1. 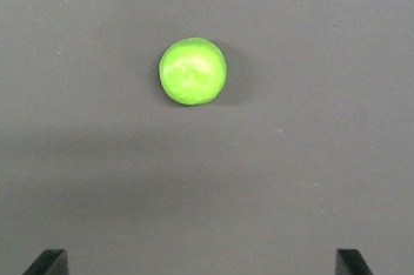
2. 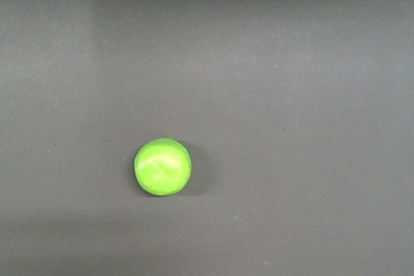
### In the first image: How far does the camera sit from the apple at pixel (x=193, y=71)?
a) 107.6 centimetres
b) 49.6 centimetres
b

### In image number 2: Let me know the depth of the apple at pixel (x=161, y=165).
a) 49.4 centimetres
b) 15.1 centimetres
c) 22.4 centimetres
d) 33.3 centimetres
a

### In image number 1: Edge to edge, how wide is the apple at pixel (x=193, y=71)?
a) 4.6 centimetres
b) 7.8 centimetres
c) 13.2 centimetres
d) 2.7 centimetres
b

